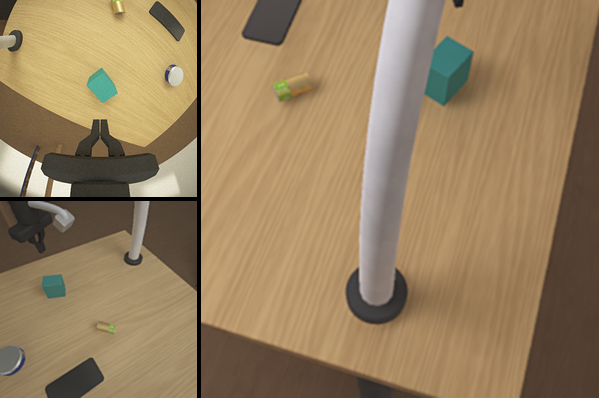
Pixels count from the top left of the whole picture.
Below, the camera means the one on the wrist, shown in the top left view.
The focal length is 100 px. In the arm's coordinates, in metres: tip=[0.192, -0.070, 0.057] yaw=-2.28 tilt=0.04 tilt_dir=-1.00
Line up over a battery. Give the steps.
Battery: at (118, 7)
Going straight down, the gripper lands at: (99, 88)
Error right in the image: about 0.048 m
Error up in the image: about 0.240 m
Image right, in the arm's axes = (cos(yaw), sin(yaw)) = (cos(-2.28), sin(-2.28)) = (-0.651, -0.759)
Image up, in the arm's axes = (-sin(yaw), cos(yaw)) = (0.759, -0.651)
Move = error right * image right + error up * image up = 0.048 * (-0.651, -0.759) + 0.240 * (0.759, -0.651) = (0.151, -0.193) m
New position = tip + move = (0.192, -0.070) + (0.151, -0.193) = (0.343, -0.263) m
Length of the move = sqrt(0.151^2 + (-0.193)^2) = 0.245 m
Already lined up (within 0.02 m)? 0.245 >= 0.02, so no
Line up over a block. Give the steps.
Block: at (101, 85)
Going straight down, the gripper lands at: (99, 88)
Error right in the image: about 0.005 m
Error up in the image: about 0.008 m
Image right, in the arm's axes = (cos(yaw), sin(yaw)) = (cos(-2.28), sin(-2.28)) = (-0.651, -0.759)
Image up, in the arm's axes = (-sin(yaw), cos(yaw)) = (0.759, -0.651)
Move = error right * image right + error up * image up = 0.005 * (-0.651, -0.759) + 0.008 * (0.759, -0.651) = (0.003, -0.009) m
New position = tip + move = (0.192, -0.070) + (0.003, -0.009) = (0.195, -0.079) m
Length of the move = sqrt(0.003^2 + (-0.009)^2) = 0.009 m
Already lined up (within 0.02 m)? 0.009 < 0.02, so yes
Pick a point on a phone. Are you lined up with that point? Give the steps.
Phone: at (166, 21)
Going straight down, the gripper lands at: (99, 88)
Error right in the image: about 0.229 m
Error up in the image: about 0.245 m
Image right, in the arm's axes = (cos(yaw), sin(yaw)) = (cos(-2.28), sin(-2.28)) = (-0.651, -0.759)
Image up, in the arm's axes = (-sin(yaw), cos(yaw)) = (0.759, -0.651)
Move = error right * image right + error up * image up = 0.229 * (-0.651, -0.759) + 0.245 * (0.759, -0.651) = (0.037, -0.333) m
New position = tip + move = (0.192, -0.070) + (0.037, -0.333) = (0.229, -0.403) m
Length of the move = sqrt(0.037^2 + (-0.333)^2) = 0.335 m
Lined up (within 0.02 m)? 0.335 >= 0.02, so no
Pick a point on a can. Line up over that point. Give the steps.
Can: at (173, 75)
Going straight down, the gripper lands at: (99, 88)
Error right in the image: about 0.270 m
Error up in the image: about 0.050 m
Image right, in the arm's axes = (cos(yaw), sin(yaw)) = (cos(-2.28), sin(-2.28)) = (-0.651, -0.759)
Image up, in the arm's axes = (-sin(yaw), cos(yaw)) = (0.759, -0.651)
Move = error right * image right + error up * image up = 0.270 * (-0.651, -0.759) + 0.050 * (0.759, -0.651) = (-0.138, -0.237) m
New position = tip + move = (0.192, -0.070) + (-0.138, -0.237) = (0.054, -0.307) m
Length of the move = sqrt((-0.138)^2 + (-0.237)^2) = 0.274 m
Already lined up (within 0.02 m)? 0.274 >= 0.02, so no
